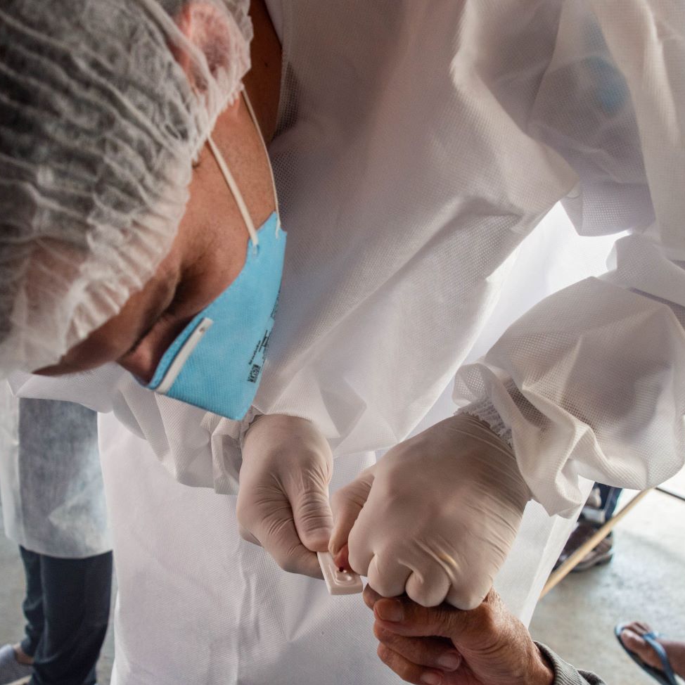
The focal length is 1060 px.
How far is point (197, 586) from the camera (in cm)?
97.2
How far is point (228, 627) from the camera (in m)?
0.959
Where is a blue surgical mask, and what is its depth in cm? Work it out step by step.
Pixel: (230, 325)
Endpoints: (203, 407), (247, 98)
Size in pixels = sqrt((247 - 203)^2 + (407 - 98)^2) = 312 px
Physical size: about 21.2 cm
Depth = focal length * physical size / size in pixels = 1060 * 21.2 / 312 = 72.0 cm
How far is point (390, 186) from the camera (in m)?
0.751
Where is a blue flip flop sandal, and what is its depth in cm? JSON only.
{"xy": [655, 672], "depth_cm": 157.6}
